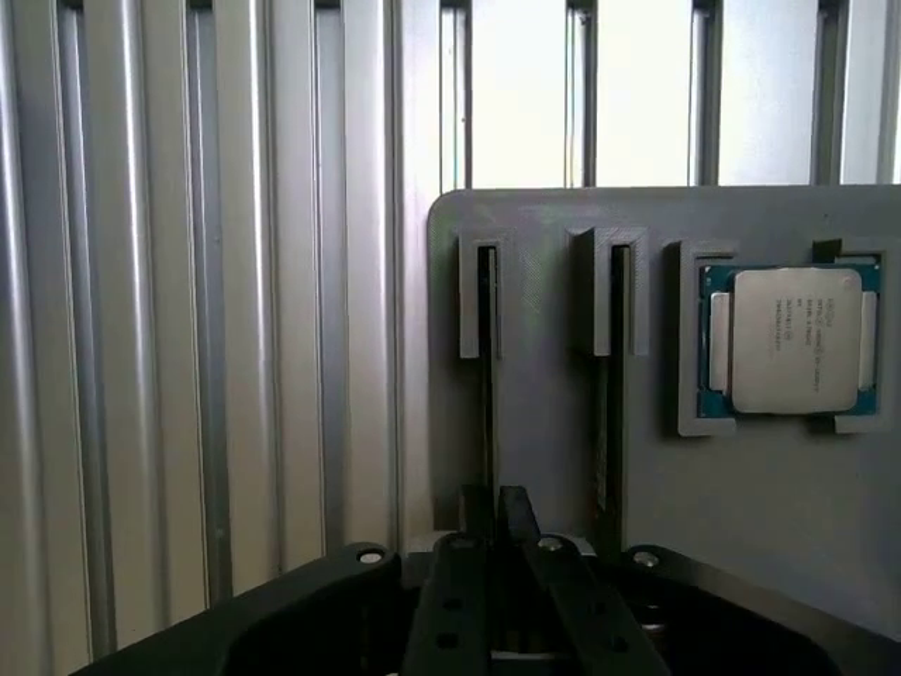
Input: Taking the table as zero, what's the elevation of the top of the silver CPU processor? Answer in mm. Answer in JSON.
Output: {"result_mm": 22}
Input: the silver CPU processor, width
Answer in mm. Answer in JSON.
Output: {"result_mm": 48}
